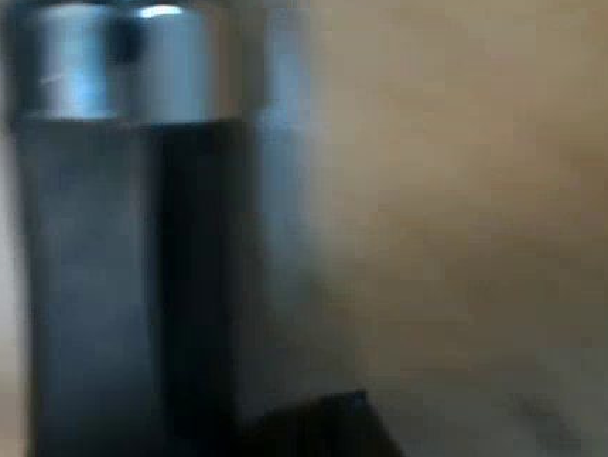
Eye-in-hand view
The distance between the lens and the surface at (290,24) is 10.0 centimeters.
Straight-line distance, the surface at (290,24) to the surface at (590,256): 4.5 centimeters.
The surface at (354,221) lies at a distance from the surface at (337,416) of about 2.4 centimeters.
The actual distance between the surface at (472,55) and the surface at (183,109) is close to 3.3 centimeters.
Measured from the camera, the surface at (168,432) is 9.5 centimeters away.
